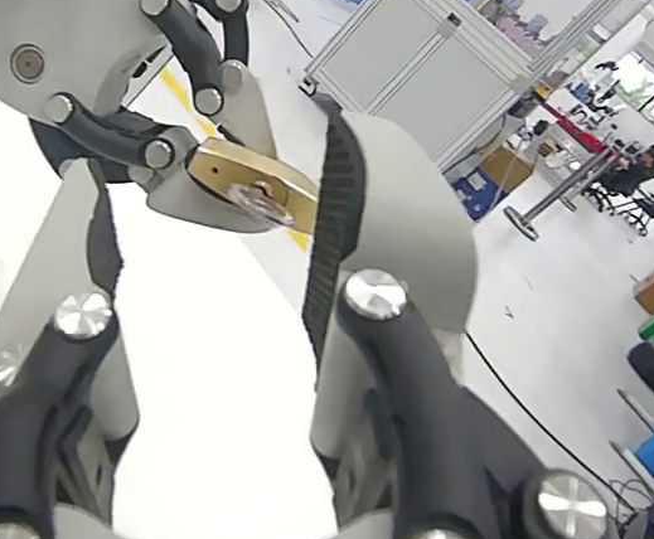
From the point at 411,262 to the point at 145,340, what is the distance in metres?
0.343

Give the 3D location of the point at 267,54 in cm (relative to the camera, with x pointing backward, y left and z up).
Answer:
(-368.8, 31.9, 135.1)

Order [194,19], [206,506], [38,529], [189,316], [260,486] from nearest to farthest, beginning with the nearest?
1. [38,529]
2. [194,19]
3. [206,506]
4. [260,486]
5. [189,316]

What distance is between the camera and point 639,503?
273.3 centimetres

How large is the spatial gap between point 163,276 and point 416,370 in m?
0.406

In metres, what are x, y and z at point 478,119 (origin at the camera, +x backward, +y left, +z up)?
(-3.274, -0.816, 0.792)

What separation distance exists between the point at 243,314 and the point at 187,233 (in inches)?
3.46

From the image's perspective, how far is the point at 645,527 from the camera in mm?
2209

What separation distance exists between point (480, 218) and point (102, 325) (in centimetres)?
405.3

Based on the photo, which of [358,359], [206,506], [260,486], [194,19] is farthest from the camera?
[260,486]

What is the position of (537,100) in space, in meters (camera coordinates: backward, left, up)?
(-3.404, -1.158, 0.920)

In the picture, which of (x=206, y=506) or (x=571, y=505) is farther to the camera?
(x=206, y=506)

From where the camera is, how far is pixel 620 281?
18.103 feet

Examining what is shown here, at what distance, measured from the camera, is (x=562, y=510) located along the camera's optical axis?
77 mm

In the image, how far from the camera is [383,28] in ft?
11.261

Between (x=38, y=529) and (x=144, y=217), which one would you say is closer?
(x=38, y=529)

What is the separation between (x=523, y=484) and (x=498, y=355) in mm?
2867

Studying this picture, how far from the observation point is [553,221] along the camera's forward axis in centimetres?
551.4

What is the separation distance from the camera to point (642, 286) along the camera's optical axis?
18.480 feet

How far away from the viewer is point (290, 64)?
384.0 centimetres

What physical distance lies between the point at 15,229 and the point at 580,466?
2.624 m

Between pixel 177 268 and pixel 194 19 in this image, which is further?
pixel 177 268

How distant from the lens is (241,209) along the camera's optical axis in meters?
0.175
